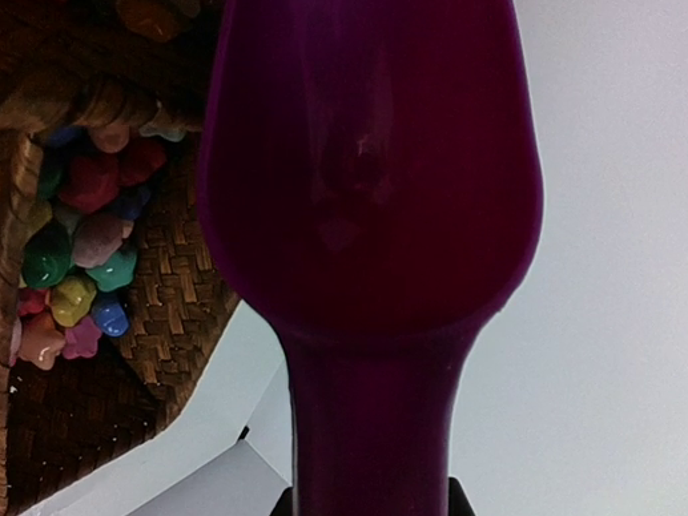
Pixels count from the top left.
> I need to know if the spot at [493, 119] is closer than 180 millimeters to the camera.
Yes.
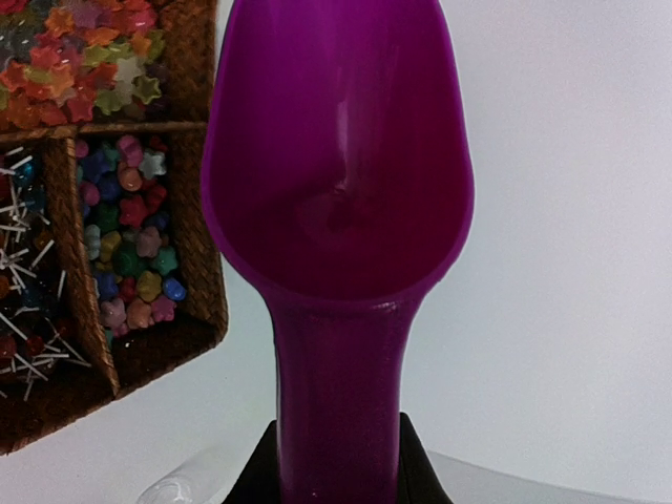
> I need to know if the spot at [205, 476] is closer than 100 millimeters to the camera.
No.
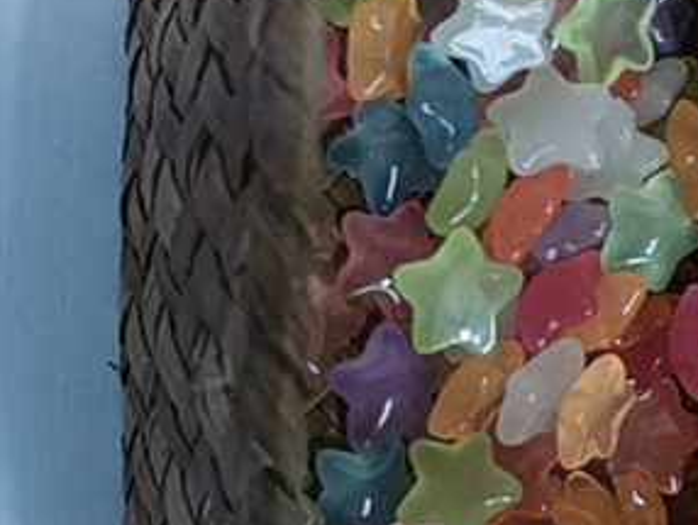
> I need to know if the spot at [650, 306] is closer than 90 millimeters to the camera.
No.
